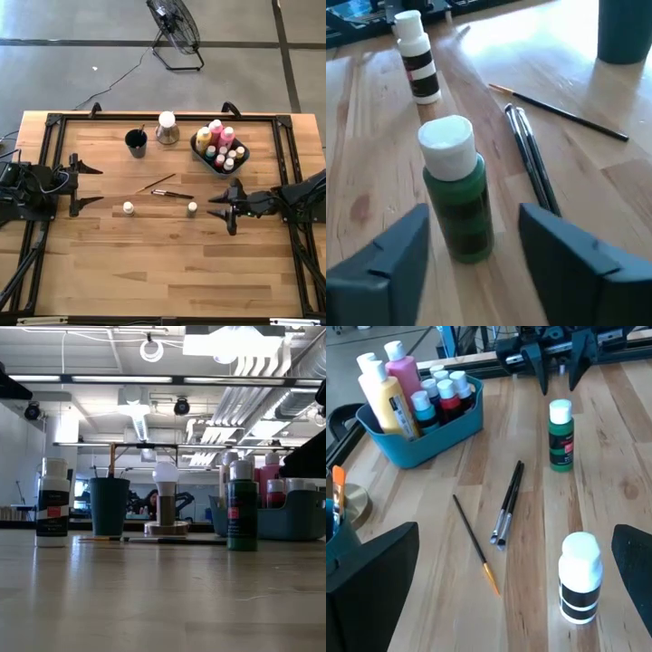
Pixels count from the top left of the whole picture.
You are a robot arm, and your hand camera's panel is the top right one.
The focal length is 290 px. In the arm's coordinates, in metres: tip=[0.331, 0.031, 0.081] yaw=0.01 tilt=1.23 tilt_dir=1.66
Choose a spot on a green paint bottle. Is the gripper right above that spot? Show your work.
Green paint bottle: at (459, 196)
Going straight down, the gripper lands at: (504, 315)
Gap right in the image ≈ -0.012 m
Gap up in the image ≈ 0.031 m
Image right, in the arm's axes = (cos(yaw), sin(yaw)) = (cos(0.01), sin(0.01)) = (1.000, 0.010)
Image up, in the arm's axes = (-sin(yaw), cos(yaw)) = (-0.010, 1.000)
Move = gap right * image right + gap up * image up = -0.012 * (1.000, 0.010) + 0.031 * (-0.010, 1.000) = (-0.012, 0.031) m
Goal = tip + move = (0.331, 0.031) + (-0.012, 0.031) = (0.319, 0.062) m
Distance to move = sqrt((-0.012)^2 + 0.031^2) = 0.033 m
Lined up (within 0.02 m)? 0.033 >= 0.02, so no
